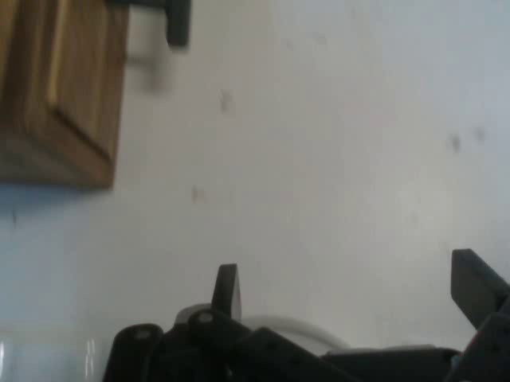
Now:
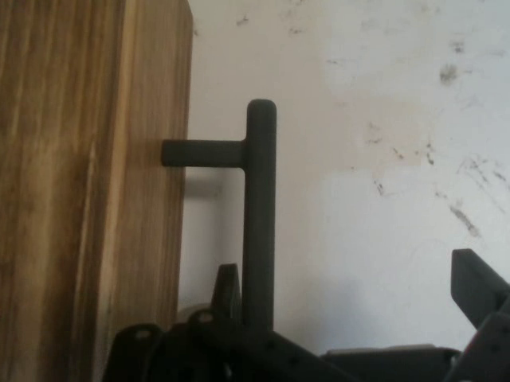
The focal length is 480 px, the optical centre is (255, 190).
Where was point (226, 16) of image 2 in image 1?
out of view
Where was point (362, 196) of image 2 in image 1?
out of view
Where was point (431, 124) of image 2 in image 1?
out of view
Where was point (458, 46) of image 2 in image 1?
out of view
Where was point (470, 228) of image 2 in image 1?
out of view
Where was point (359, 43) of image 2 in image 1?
out of view
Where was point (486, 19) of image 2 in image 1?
out of view
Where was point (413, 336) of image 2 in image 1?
[305, 27]
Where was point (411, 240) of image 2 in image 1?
out of view
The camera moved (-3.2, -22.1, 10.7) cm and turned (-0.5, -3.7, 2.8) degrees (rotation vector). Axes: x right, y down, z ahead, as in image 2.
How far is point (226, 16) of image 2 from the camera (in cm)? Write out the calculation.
In image 1: out of view, so can't triangulate
Depth by eye ~ 32.1 cm
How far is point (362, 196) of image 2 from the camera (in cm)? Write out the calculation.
In image 1: out of view, so can't triangulate
Depth by eye ~ 29.4 cm
